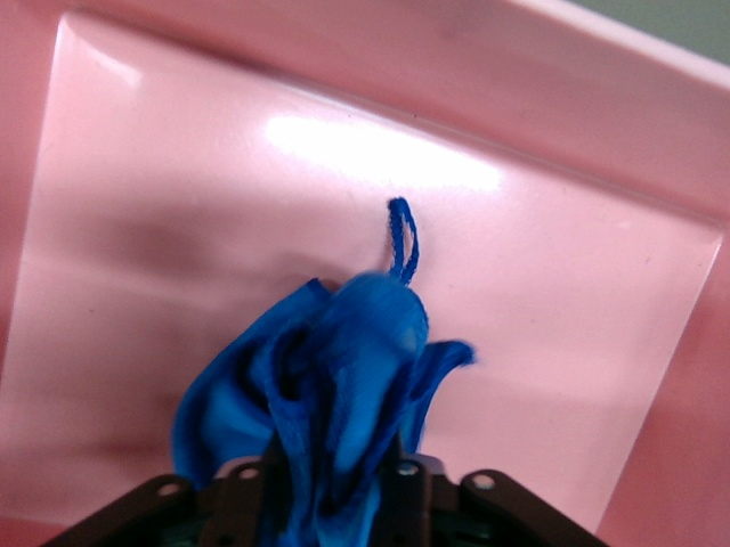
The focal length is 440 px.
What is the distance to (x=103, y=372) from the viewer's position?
7.24 inches

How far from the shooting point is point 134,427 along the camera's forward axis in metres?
0.19

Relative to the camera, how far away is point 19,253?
0.17 meters

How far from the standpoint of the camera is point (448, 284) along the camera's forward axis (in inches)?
7.57

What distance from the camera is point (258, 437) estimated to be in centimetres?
16.4

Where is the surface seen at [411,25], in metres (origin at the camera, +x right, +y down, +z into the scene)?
(0.011, -0.064, 0.112)

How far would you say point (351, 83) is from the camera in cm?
16.1

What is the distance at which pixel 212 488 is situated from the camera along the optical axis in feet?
0.39

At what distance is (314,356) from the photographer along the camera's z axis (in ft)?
0.46

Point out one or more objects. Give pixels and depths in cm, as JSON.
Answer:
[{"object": "wad", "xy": [343, 365], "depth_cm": 12.9}, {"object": "bin floor", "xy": [548, 286], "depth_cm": 19.8}]

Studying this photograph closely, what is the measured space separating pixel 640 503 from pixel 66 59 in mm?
311

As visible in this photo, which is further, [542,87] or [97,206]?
[97,206]

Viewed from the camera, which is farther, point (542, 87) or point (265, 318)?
point (265, 318)

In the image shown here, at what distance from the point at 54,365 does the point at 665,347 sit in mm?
276

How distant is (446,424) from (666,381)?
11.1 centimetres

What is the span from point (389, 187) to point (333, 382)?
8.7cm

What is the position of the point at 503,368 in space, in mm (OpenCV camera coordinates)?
(63, 43, 204)
